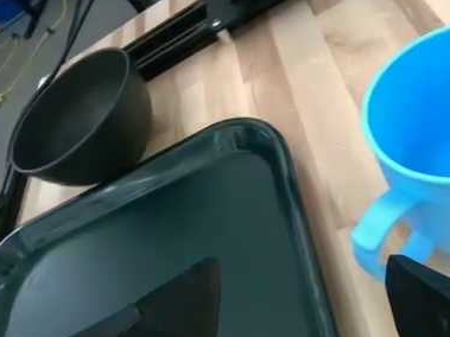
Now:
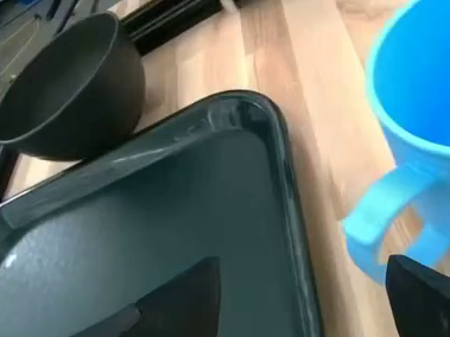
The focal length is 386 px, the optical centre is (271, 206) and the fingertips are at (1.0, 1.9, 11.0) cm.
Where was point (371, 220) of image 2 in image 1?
[373, 233]
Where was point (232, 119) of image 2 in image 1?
[238, 144]
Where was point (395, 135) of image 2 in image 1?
[390, 167]
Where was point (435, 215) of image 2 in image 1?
[421, 225]
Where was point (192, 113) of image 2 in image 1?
[201, 139]
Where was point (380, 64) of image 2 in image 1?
[374, 103]
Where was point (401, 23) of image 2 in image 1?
[393, 68]
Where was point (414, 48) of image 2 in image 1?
[400, 91]
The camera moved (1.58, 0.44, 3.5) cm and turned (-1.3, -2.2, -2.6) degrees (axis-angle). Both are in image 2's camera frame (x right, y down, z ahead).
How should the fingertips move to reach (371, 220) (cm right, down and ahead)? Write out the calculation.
Match in image 1: (373, 233)
Lens distortion: small
Corrected for the turn = (373, 233) rotated by (1.3, 2.2, 2.6) degrees = (388, 229)
Shift in x = 388 - 371 = 17 px
Pixels from centre = 388 - 271 = 117 px
Depth = (focal length · move right - pixels from centre · move ahead) / shift = (386 · 1.58 - 117 · 3.5) / 17 = (609.88 - 409.5) / 17 = 200.38 / 17 = 11.8 cm
Right of the camera = (x - centre x) · depth / focal length = (371 - 271) · 11.8 / 386 = 3.1 cm
Down from the camera = (y - centre y) · depth / focal length = (220 - 206) · 11.8 / 386 = 0.4 cm
From the fingertips = (right, down, depth) - fingertips = (3.1, 0.4, 11.8) - (1.0, 1.9, 11.0) = (2.1, -1.5, 0.8) cm
Would the fingertips close on that exact spot? maybe
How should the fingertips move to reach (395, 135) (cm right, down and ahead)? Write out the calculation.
Match in image 1: (390, 167)
Lens distortion: small
Corrected for the turn = (390, 167) rotated by (1.3, 2.2, 2.6) degrees = (409, 163)
Shift in y = 163 - 135 = 28 px
Pixels from centre = 163 - 206 = -43 px
Depth = (focal length · move down - pixels from centre · move ahead) / shift = (386 · 0.44 - (-43) · 3.5) / 28 = (169.84 - (-150.5)) / 28 = 320.34 / 28 = 11.4 cm
Right of the camera = (x - centre x) · depth / focal length = (395 - 271) · 11.4 / 386 = 3.7 cm
Down from the camera = (y - centre y) · depth / focal length = (135 - 206) · 11.4 / 386 = -2.1 cm
From the fingertips = (right, down, depth) - fingertips = (3.7, -2.1, 11.4) - (1.0, 1.9, 11.0) = (2.7, -4.0, 0.4) cm
Would the fingertips close on that exact spot? no
